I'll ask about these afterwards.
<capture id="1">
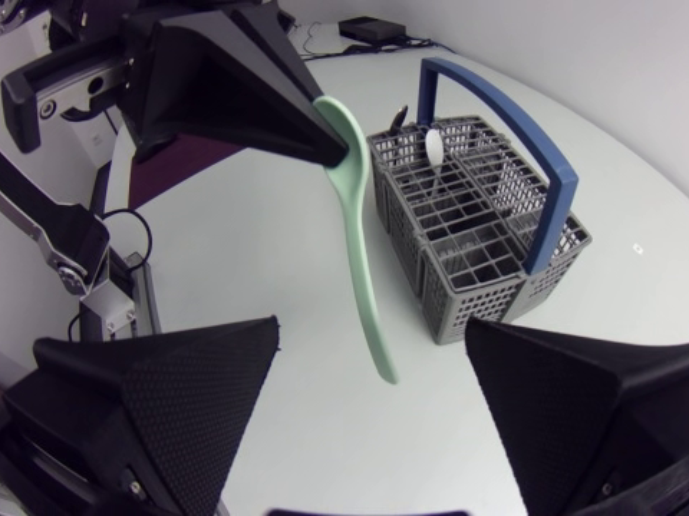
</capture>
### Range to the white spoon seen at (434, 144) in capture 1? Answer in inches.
11.4 inches

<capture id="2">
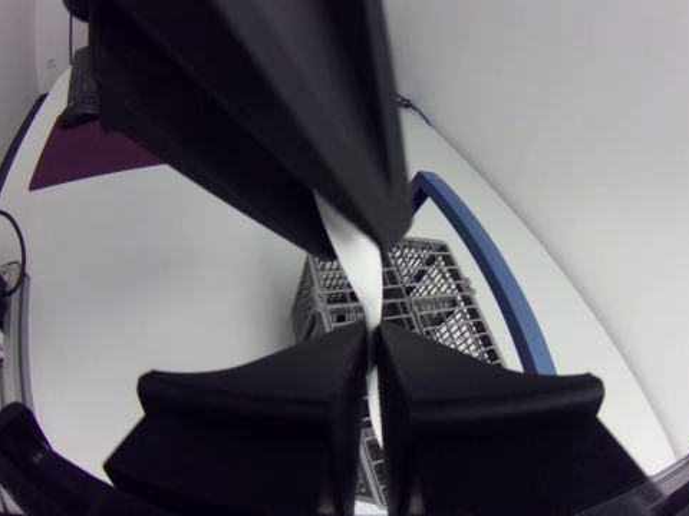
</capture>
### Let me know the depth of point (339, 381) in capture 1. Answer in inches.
12.4 inches

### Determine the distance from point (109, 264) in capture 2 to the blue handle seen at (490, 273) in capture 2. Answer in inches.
15.6 inches

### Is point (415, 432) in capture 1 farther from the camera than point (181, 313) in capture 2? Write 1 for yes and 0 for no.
0

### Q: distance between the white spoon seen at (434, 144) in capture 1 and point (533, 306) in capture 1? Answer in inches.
8.0 inches

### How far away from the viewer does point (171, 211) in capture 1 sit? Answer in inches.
20.2 inches

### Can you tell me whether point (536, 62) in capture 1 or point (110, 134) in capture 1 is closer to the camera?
point (536, 62) in capture 1

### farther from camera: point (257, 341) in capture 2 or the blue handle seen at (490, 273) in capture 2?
point (257, 341) in capture 2

